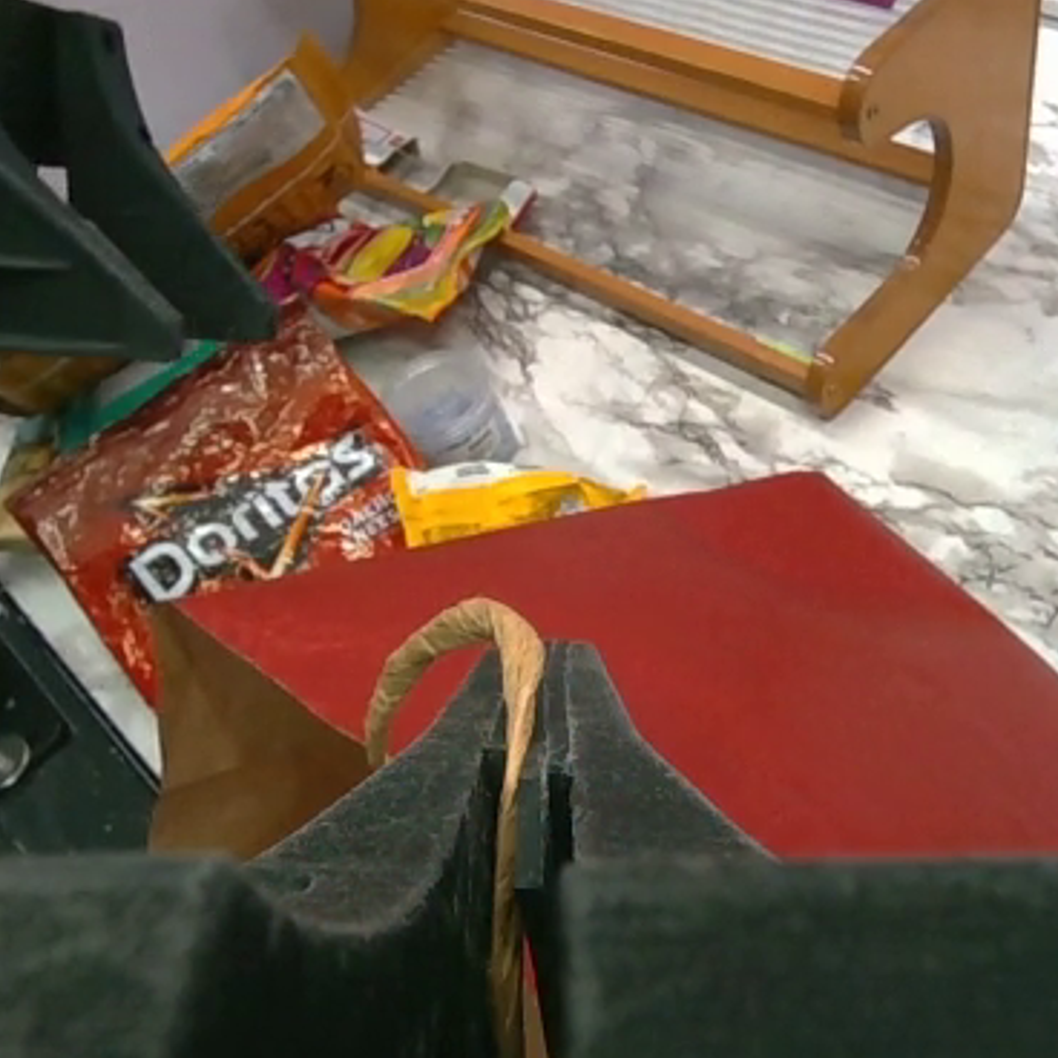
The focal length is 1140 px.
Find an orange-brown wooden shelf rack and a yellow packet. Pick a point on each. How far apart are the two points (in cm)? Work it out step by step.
Orange-brown wooden shelf rack: pixel (930, 81), depth ≈ 49.2 cm
Yellow packet: pixel (484, 498), depth ≈ 52.2 cm
Gap across the image ≈ 26.8 cm
Depth gap = 52.2 - 49.2 = 3.0 cm
Straight-line distance = √(gap across the image² + depth gap²) = √(26.8² + 3.0²) = 27.0 cm
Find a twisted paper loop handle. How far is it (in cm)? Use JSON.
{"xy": [521, 665], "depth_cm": 12.8}
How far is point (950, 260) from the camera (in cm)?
58.6
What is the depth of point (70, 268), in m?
0.30
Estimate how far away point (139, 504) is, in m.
0.54
